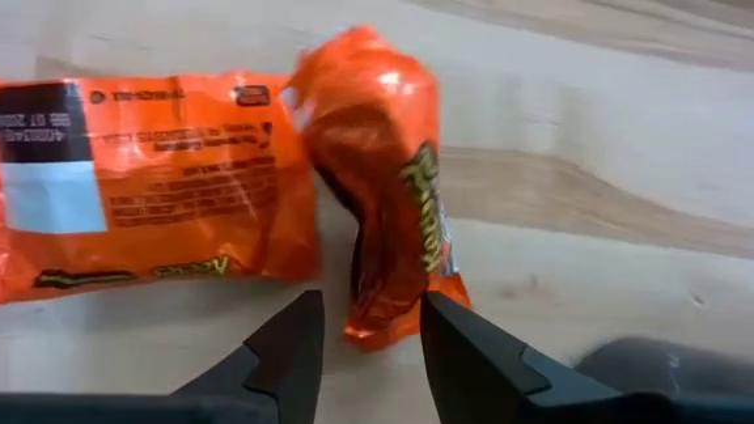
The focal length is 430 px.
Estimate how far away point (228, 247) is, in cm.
9.9
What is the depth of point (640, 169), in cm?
13.2
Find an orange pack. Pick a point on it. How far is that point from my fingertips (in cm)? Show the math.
Where the fingertips would meet: pixel (377, 313), depth ≈ 11.0 cm
Orange pack: pixel (113, 182), depth ≈ 8.9 cm
Forward = object depth - fingertip depth = 8.9 - 11.0 = -2.1 cm
Right of the fingertips ≈ -5.7 cm
Down from the fingertips ≈ -3.1 cm
Total distance = √(forward² + right² + down²) = √((-2.1)² + (-5.7)² + (-3.1)²) = 6.8 cm
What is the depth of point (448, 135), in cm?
12.0
